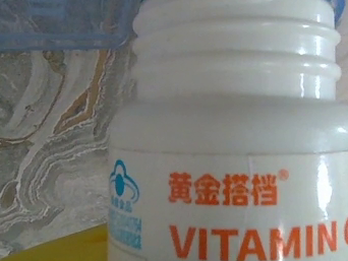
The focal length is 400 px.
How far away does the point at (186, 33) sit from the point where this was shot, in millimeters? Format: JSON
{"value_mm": 59}

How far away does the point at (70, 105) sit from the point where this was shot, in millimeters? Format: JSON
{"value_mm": 132}

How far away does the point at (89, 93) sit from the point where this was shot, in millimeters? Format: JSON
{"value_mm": 127}

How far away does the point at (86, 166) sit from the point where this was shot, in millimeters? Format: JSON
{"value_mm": 145}

